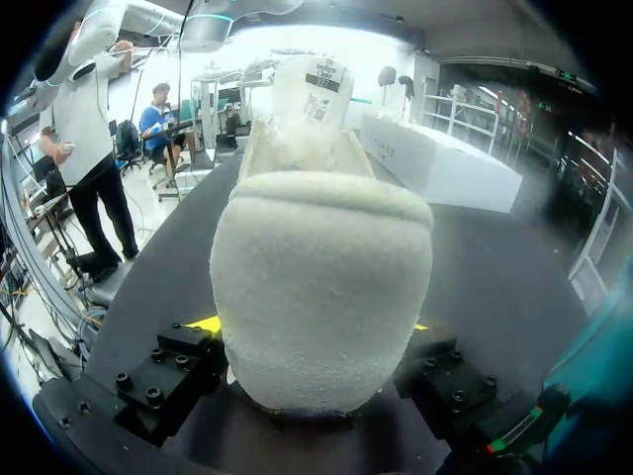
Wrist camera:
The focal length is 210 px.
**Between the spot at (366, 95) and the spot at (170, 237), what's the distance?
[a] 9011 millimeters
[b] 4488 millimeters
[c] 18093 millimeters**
b

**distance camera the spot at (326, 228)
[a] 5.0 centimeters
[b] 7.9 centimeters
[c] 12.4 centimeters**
a

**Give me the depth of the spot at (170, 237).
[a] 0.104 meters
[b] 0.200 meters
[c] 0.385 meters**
b

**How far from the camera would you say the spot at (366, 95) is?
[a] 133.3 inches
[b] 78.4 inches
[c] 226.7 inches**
a

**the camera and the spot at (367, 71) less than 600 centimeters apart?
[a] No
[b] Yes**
b

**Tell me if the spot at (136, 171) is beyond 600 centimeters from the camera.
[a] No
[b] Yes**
a

